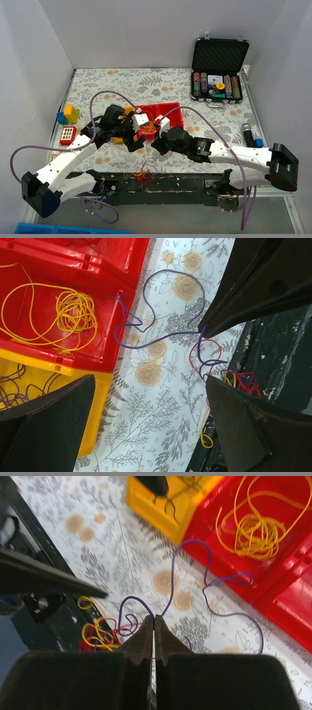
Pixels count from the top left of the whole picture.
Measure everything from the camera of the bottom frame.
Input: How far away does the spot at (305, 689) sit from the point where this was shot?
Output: Its depth is about 22.9 centimeters.
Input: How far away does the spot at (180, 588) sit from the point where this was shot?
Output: Its depth is about 28.8 centimeters.
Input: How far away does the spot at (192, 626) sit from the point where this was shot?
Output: Its depth is about 27.4 centimeters.
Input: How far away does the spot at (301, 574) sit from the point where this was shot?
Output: Its depth is about 18.2 centimeters.
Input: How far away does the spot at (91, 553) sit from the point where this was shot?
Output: Its depth is about 33.9 centimeters.
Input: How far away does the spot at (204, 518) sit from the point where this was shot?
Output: Its depth is about 23.8 centimeters.
